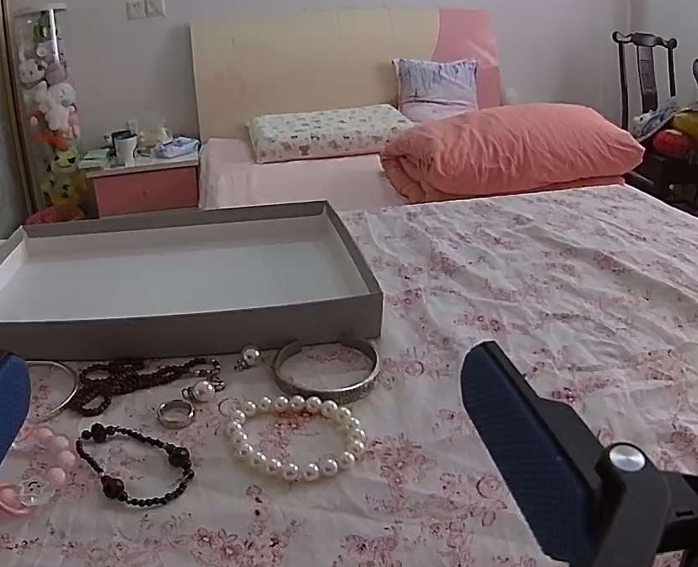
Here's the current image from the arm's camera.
Determine whether the spot at (174,144) or the spot at (425,160) is closer to the camera. spot at (425,160)
What's the range from the camera to the flowery tablecloth @ (544,329)? (Unit: cm) Just the number. 36.2
From the camera's point of view, which is nearer: the spot at (547,134) or the gray tray @ (164,321)? gray tray @ (164,321)
Do you think the spot at (229,544) or the spot at (111,262) is closer to the camera? spot at (229,544)
is the spot at (474,439) nearer to camera compared to the spot at (83,122)
Return a boolean. True
Quick check: how far is the gray tray @ (164,321) from the flowery tablecloth @ (544,329)? (Unit: cm) Just the number. 26.4
How distant is the spot at (229,544) from the spot at (474,439)? (Unit: cm) Just the number. 13.6
